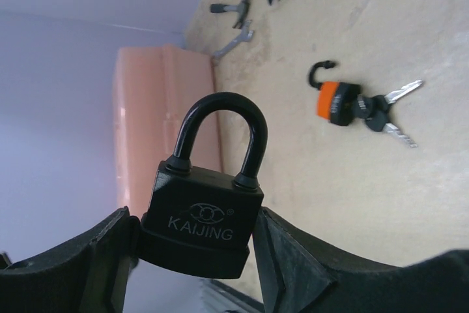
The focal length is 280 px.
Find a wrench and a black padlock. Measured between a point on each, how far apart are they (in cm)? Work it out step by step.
Wrench: at (245, 36), depth ~ 51.4 cm
Black padlock: at (199, 218), depth ~ 13.2 cm
Difference in the image plane ~ 26.7 cm
Depth difference = 51.4 - 13.2 = 38.2 cm
Total distance = sqrt(difference in the image plane**2 + depth difference**2) = sqrt(26.7**2 + 38.2**2) = 46.6 cm
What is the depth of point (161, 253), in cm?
13.4
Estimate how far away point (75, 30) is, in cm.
77.7
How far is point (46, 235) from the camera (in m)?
0.675
